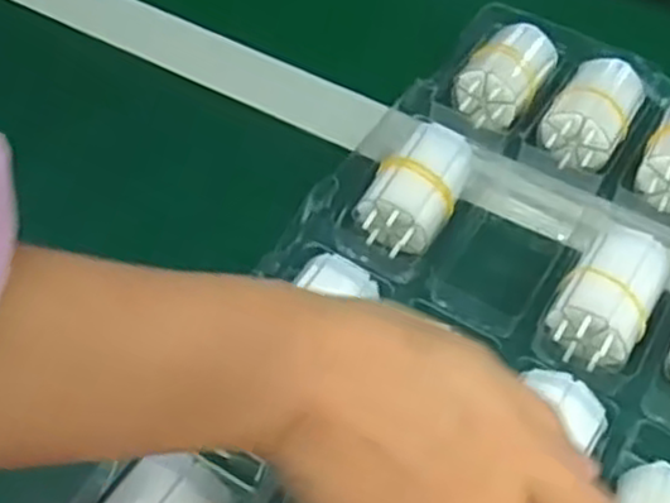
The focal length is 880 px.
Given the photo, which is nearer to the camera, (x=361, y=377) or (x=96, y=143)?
(x=361, y=377)

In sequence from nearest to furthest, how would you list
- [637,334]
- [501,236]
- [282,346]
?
[282,346]
[637,334]
[501,236]

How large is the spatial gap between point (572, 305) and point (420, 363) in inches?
5.16

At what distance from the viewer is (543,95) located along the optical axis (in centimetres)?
46.5

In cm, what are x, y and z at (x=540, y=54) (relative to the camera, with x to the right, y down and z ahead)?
(11.0, -10.5, 46.8)

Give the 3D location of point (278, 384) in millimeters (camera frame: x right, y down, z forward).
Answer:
(-15, 36, 240)

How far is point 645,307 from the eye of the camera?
37.2 cm

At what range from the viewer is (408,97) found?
0.446 m

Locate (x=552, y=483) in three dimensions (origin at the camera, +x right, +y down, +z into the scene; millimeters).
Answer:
(63, 67, 253)

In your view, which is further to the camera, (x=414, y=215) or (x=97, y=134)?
(x=97, y=134)

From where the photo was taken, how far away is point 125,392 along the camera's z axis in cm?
21.8

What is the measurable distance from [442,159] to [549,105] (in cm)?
8.5

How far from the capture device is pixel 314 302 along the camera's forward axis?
0.248 m

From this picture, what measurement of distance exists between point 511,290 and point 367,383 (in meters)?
0.178

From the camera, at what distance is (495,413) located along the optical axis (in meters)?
0.257

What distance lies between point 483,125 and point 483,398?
0.759 feet

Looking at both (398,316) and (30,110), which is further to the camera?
(30,110)

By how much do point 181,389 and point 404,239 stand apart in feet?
0.614

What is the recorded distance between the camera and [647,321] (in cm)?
37.5

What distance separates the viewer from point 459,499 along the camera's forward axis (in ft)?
0.811

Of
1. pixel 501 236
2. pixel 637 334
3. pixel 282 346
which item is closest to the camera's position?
pixel 282 346

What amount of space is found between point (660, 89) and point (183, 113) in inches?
10.27

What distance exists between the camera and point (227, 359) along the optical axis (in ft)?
0.758
